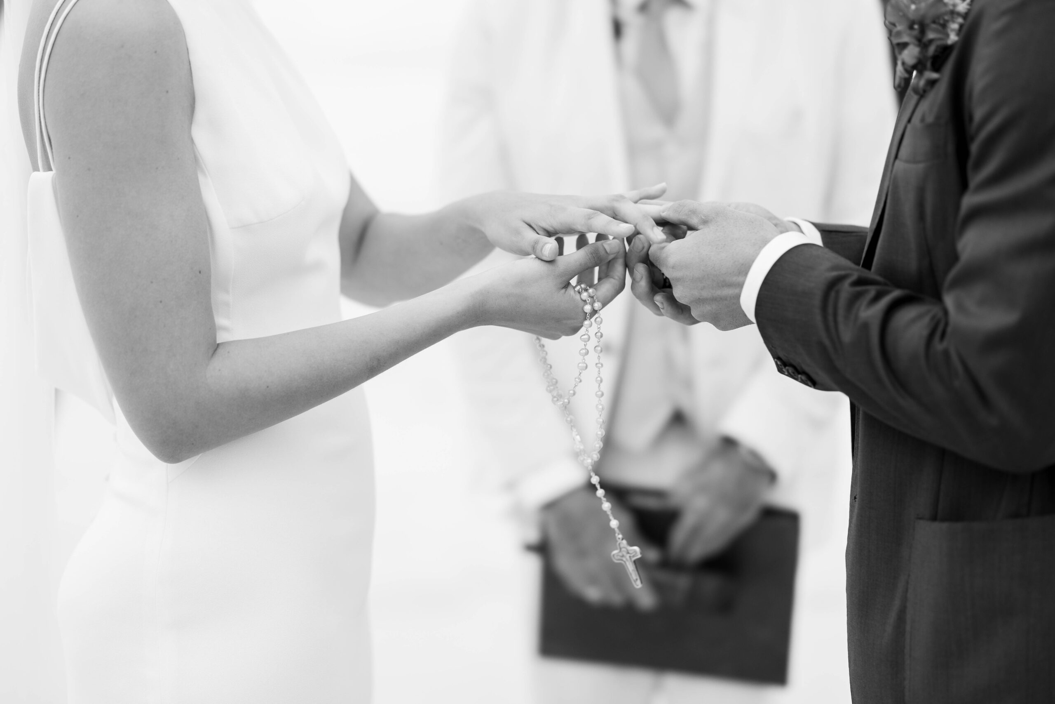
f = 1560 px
How far does the white shirt cuff located at (771, 260) lie from the point of view of this shot in meters? Digits only.
Answer:
1.25
How far does the surface at (397, 38) lie from the point of view of this shot in meters? Digits only.
Answer:
2.37
How far does the black book located at (690, 608) lie from the point of view of this shot in meters? Digits only.
Answer:
1.89
How far does the rosary chain located at (598, 394) lie from the point of view of this shot in meters? Digits only.
Answer:
1.51
